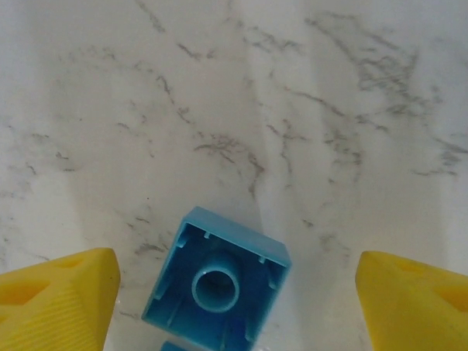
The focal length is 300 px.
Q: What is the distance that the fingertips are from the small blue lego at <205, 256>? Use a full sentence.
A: The distance separating the small blue lego at <205, 256> from the fingertips is 11 millimetres.
